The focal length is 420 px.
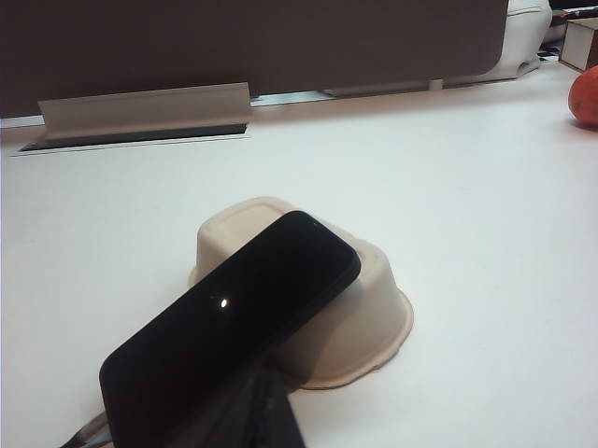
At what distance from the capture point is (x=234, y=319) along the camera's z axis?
0.244 meters

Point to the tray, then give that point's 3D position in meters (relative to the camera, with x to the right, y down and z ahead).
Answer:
(364, 308), at (0.037, 0.053, 0.260)

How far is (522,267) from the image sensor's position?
0.334 m

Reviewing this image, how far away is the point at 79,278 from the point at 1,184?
30.7 cm

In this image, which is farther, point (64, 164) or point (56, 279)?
point (64, 164)

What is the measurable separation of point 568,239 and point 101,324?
0.383 metres

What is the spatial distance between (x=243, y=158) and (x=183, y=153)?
97 millimetres

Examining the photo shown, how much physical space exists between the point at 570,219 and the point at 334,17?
0.474 m

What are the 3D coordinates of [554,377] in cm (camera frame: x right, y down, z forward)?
(14.7, 9.1, 25.0)

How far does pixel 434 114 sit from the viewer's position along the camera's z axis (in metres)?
0.644

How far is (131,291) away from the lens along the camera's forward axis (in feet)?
1.163

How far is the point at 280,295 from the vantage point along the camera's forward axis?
243 millimetres

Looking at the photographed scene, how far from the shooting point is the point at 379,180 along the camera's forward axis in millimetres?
479

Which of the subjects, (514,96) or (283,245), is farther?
(514,96)

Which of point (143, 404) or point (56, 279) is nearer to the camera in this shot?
point (143, 404)

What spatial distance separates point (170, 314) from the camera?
0.266 meters

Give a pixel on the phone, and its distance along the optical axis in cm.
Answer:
(233,345), 23.2 cm

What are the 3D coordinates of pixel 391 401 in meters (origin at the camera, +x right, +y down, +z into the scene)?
(0.050, 0.104, 0.247)

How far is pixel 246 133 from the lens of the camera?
2.147 feet
